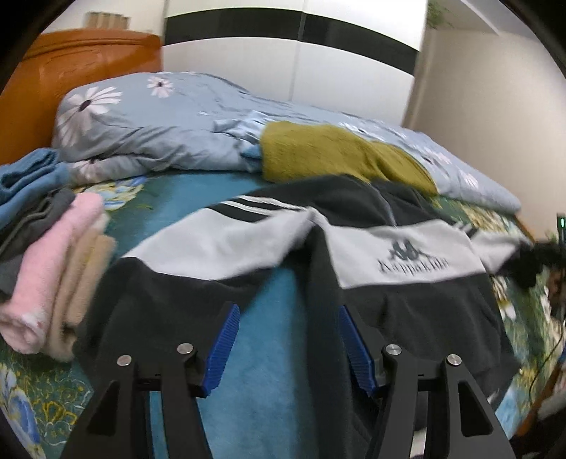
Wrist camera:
The 3D distance between the blue-grey daisy-print duvet @ (159,130) and the olive-green fuzzy blanket @ (336,152) comes to 0.43 meters.
Of the surface at (295,118) and the blue-grey daisy-print duvet @ (159,130), the more distant from the viewpoint is the surface at (295,118).
Of the surface at (411,249) and the olive-green fuzzy blanket @ (336,152), the one nearer the lens is the surface at (411,249).
The z-distance from the camera to the surface at (318,260) is 0.23 meters.
Looking at the surface at (409,184) and the surface at (158,339), the camera sits closer to the surface at (158,339).
Of the surface at (134,262) and the surface at (238,389), the more remote from the camera is the surface at (134,262).
Taking depth into account, the surface at (158,339) and the surface at (318,260) are 0.19 meters apart.
